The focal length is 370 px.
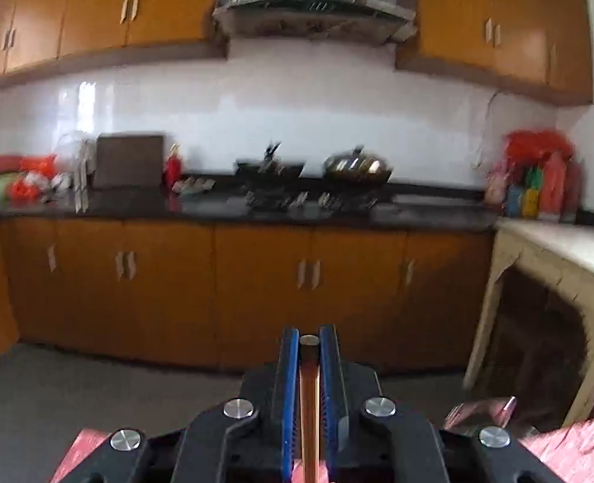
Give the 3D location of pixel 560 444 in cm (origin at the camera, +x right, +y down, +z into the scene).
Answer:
(42.7, 33.3, 41.5)

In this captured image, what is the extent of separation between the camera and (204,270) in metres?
1.410

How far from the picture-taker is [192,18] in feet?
4.354

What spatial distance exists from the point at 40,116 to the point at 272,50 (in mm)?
1471

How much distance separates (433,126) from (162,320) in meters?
1.660

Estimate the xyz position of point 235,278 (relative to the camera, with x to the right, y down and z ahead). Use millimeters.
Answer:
(-243, 145, 1423)

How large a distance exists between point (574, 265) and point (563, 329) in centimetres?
45.1

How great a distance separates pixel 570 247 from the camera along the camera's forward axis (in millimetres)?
964

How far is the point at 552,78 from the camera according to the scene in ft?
4.580

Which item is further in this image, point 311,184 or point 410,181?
point 410,181

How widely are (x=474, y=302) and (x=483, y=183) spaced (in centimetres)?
79.7

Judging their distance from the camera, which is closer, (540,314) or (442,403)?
(540,314)

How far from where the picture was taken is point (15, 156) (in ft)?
5.182

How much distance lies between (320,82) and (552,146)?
1.335 metres

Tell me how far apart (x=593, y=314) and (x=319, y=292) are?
1004 mm

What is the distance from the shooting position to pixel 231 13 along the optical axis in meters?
1.302

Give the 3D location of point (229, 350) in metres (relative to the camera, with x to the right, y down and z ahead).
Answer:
(-0.294, 0.466, 1.517)

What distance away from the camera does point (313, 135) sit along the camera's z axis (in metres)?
1.831

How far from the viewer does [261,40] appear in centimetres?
170.0

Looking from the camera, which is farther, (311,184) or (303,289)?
(311,184)

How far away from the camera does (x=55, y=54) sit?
4.376 feet
